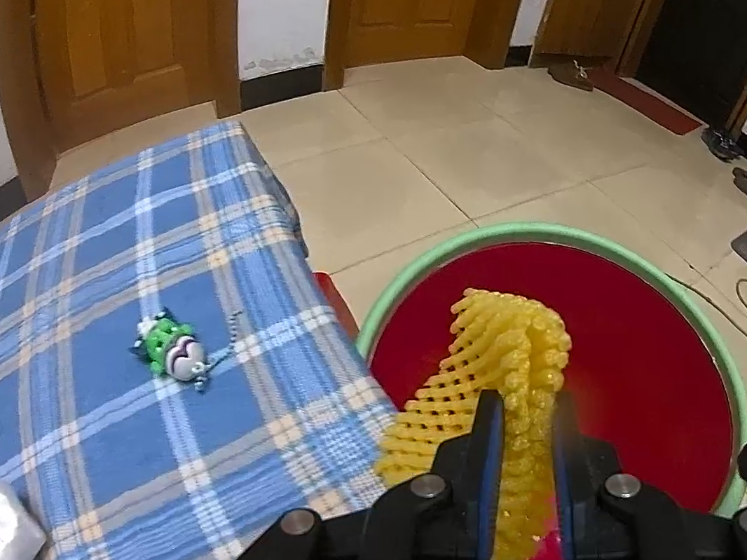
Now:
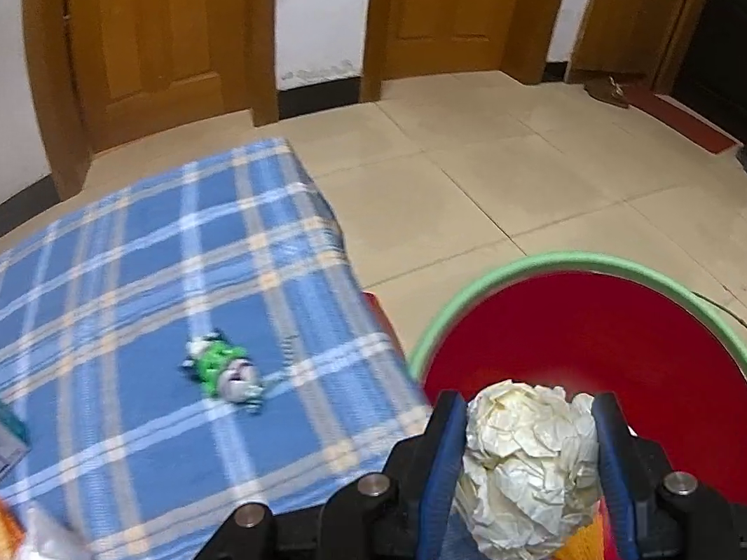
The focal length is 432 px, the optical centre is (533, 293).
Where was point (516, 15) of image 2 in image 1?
out of view
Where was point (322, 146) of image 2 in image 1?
[284, 135]
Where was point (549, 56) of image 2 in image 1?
[513, 40]
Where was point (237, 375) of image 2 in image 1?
[183, 352]
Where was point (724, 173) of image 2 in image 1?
[689, 154]
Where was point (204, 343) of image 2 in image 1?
[152, 323]
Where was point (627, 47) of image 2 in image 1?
[592, 30]
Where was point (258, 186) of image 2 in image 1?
[211, 168]
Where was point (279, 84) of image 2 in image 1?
[242, 74]
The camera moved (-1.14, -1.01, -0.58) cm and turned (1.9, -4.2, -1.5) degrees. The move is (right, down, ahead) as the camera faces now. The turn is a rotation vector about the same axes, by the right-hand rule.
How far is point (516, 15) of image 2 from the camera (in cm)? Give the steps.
In image 1: out of view, so can't triangulate
Depth by eye: about 188.9 cm
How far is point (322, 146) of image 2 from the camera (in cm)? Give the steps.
In image 1: (284, 135)
Lens distortion: too large to triangulate
Depth by eye: about 128.8 cm
